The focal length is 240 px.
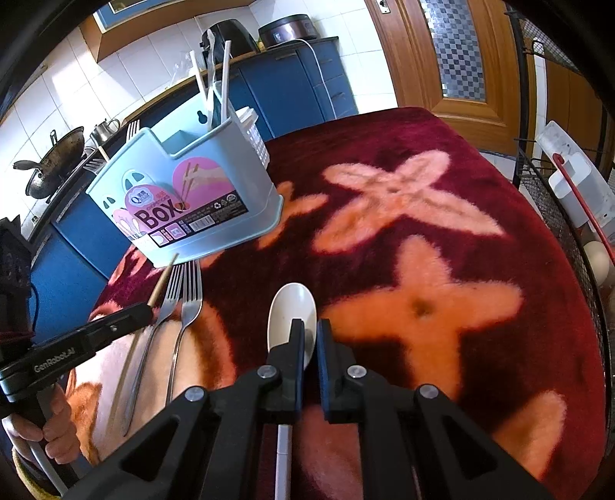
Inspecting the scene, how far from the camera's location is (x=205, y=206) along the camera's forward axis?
0.618 feet

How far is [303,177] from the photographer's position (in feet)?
0.836

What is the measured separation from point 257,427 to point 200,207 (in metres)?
0.184

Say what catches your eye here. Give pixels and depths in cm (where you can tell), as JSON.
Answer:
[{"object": "wooden door", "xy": [454, 50]}, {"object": "black wire rack", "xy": [556, 218]}, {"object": "white spoon", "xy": [290, 308], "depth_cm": 13.9}]

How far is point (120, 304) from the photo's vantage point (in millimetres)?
229

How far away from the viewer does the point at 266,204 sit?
208 mm

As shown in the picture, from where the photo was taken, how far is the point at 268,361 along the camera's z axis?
89 mm

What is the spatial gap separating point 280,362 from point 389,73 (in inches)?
58.73

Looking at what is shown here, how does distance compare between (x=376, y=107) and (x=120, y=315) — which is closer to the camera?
(x=120, y=315)

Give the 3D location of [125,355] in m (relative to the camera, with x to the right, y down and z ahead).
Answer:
(-0.181, 0.088, 0.170)

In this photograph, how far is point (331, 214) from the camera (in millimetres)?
193

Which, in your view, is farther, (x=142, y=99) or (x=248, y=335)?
(x=142, y=99)

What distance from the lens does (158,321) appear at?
0.181 m

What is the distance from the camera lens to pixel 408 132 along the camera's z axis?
0.820ft

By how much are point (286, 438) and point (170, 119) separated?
276 millimetres

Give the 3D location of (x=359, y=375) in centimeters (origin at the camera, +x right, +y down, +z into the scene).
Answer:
(1.8, 3.8, 7.6)

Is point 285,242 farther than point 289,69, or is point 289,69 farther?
point 289,69

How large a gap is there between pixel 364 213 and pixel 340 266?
0.056m
